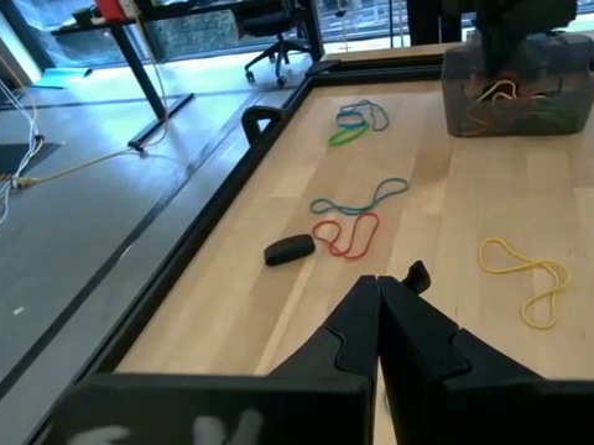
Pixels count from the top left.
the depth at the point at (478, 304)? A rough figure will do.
Its depth is about 35 cm.
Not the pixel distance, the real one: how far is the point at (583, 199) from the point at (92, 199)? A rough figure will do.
Estimated: 263 cm.
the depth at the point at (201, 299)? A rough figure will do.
Roughly 45 cm.
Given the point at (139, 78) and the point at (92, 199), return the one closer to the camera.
The closer one is the point at (92, 199).
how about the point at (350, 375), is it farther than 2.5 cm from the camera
yes
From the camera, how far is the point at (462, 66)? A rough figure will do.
59 cm from the camera.
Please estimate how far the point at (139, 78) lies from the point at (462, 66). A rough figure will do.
287 cm
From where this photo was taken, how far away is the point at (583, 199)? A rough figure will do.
41 cm.
